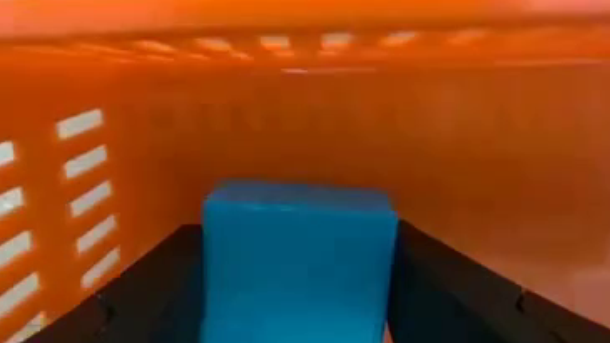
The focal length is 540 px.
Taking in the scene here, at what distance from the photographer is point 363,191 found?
0.105m

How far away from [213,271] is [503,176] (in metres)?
0.061

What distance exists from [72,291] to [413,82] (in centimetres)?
8.0

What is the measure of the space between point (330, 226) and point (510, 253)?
46 mm

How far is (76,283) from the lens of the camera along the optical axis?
108mm

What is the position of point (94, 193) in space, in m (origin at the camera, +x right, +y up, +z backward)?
(-0.045, -0.005, -0.112)

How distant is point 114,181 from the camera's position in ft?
0.365

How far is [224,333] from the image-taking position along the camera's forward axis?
0.097 m

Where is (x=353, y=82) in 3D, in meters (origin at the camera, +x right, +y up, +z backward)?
(0.009, 0.017, -0.105)

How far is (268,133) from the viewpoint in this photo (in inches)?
4.27

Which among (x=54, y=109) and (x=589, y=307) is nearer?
(x=54, y=109)

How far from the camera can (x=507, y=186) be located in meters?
0.114

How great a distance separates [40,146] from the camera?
0.317ft

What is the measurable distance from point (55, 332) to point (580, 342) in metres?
0.061

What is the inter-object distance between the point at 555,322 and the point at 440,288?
0.016 m

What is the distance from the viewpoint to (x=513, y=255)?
0.387 ft

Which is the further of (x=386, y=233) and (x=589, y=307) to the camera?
(x=589, y=307)

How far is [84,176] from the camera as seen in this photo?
107 mm

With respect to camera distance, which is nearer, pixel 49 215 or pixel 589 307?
pixel 49 215

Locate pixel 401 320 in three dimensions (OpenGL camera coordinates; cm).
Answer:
(1.6, -2.5, -9.6)

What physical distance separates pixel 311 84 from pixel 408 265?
38 mm
